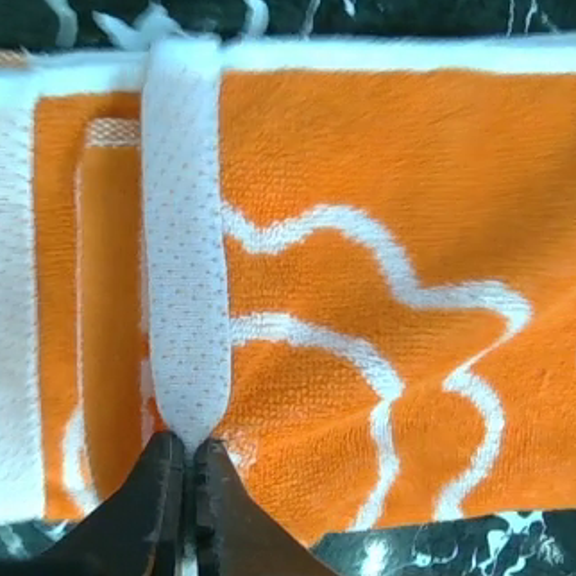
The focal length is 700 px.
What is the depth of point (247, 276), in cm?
15.4
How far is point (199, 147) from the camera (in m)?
0.14
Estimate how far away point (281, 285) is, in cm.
15.6
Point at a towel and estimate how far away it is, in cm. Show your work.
Pixel: (451, 279)
Endpoints: (360, 39), (380, 526)
Apparent size = sqrt((380 - 360)**2 + (526 - 39)**2) = 487 px
Physical size ~ 12.1 cm
Distance from the camera = focal length * physical size / apparent size = 700 * 12.1 / 487 = 17.4 cm
